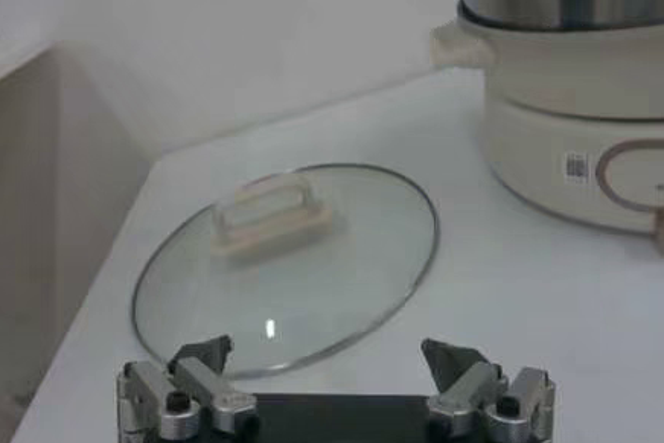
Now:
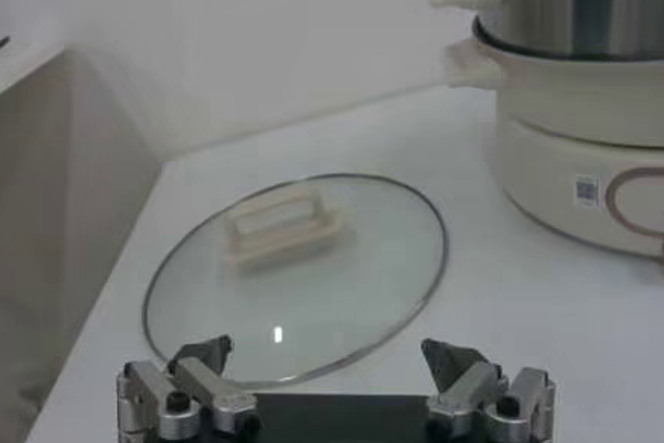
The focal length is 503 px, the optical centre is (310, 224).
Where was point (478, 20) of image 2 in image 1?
[463, 1]
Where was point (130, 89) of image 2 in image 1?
[116, 86]
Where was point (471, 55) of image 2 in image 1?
[457, 36]
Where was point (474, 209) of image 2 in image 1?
[465, 194]
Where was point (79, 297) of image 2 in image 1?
[71, 300]
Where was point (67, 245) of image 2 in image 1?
[57, 248]
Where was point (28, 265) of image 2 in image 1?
[18, 269]
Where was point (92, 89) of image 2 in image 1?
[77, 87]
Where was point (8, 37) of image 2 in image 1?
out of view
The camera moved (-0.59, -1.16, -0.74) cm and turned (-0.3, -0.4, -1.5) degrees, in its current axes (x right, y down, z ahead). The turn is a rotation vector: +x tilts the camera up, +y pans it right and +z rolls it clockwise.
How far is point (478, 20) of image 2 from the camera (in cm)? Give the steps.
Match in image 1: (463, 1)
Lens distortion: small
Corrected for the turn = (463, 1) rotated by (0.3, 0.4, 1.5) degrees = (473, 1)
Parallax in y = 1 - 20 = -19 px
Pixels from centre = 1 - 224 = -223 px
Depth = (focal length * move down - pixels from centre * move ahead) / parallax = (503 * (-1.16) - (-223) * (-0.74)) / (-19) = (-583.48 - 165.02) / (-19) = -748.5 / (-19) = 39.4 cm
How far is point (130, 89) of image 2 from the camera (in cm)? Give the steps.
Match in image 1: (116, 86)
Lens distortion: small
Corrected for the turn = (116, 86) rotated by (0.3, 0.4, 1.5) degrees = (123, 79)
Parallax in y = 79 - 89 = -10 px
Pixels from centre = 79 - 224 = -145 px
Depth = (focal length * move down - pixels from centre * move ahead) / parallax = (503 * (-1.16) - (-145) * (-0.74)) / (-10) = (-583.48 - 107.3) / (-10) = -690.78 / (-10) = 69.1 cm
